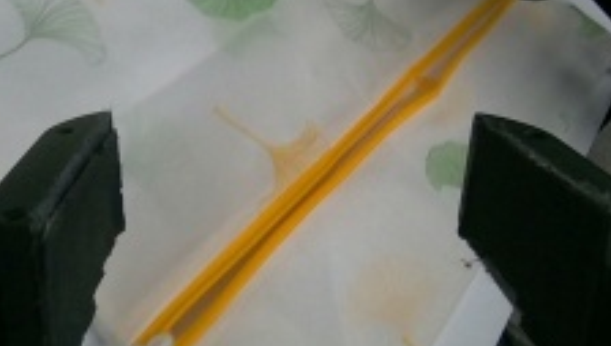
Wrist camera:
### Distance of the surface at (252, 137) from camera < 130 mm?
No.

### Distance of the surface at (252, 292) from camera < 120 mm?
No.

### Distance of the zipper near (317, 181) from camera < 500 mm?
Yes.

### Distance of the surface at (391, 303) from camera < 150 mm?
No.

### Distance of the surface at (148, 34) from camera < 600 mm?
Yes.

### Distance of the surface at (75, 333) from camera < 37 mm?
No.

